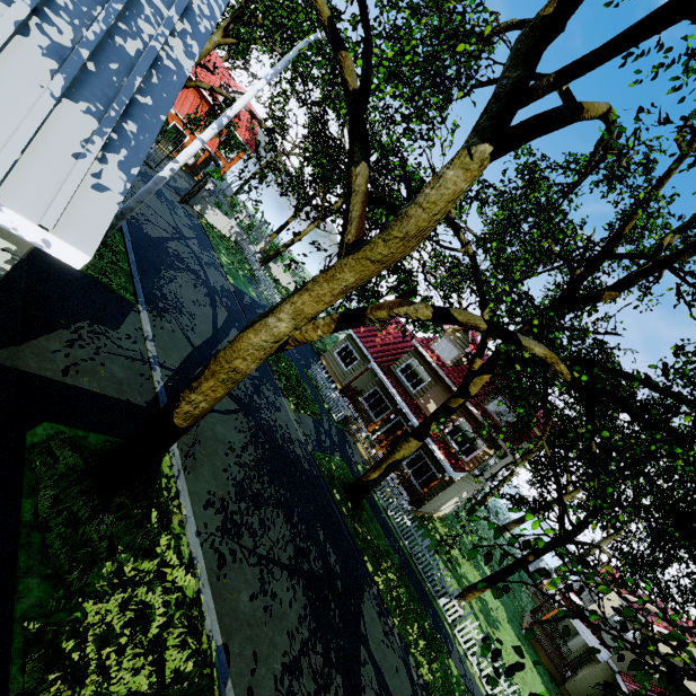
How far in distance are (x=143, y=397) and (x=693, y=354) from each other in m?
15.3

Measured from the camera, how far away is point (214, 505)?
805 cm

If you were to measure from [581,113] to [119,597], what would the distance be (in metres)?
9.87

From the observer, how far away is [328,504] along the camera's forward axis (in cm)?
1274

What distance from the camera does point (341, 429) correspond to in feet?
64.7

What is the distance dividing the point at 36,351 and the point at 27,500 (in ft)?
9.93

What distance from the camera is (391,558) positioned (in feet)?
45.3

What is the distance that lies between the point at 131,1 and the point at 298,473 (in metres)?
11.7

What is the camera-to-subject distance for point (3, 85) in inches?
129

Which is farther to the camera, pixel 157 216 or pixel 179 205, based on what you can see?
pixel 179 205

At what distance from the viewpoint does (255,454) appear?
1093 cm

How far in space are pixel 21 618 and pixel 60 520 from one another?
3.79 ft

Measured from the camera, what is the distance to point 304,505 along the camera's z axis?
442 inches

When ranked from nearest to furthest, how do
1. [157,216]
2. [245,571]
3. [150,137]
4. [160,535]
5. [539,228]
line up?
[150,137], [160,535], [245,571], [539,228], [157,216]

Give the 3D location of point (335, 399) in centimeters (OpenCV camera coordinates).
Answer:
(-69, 293, 2034)

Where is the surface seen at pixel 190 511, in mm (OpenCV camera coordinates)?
(-3225, 3345, 7390)

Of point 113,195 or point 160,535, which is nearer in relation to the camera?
point 113,195

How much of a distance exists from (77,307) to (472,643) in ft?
55.8

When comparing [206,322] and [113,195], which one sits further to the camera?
[206,322]

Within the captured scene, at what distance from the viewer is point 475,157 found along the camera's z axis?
4.67 m

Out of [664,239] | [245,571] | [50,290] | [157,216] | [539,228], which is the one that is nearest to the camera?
[245,571]

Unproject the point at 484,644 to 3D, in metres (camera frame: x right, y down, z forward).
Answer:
(1.54, 3.35, 4.05)

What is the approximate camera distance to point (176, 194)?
25.7m
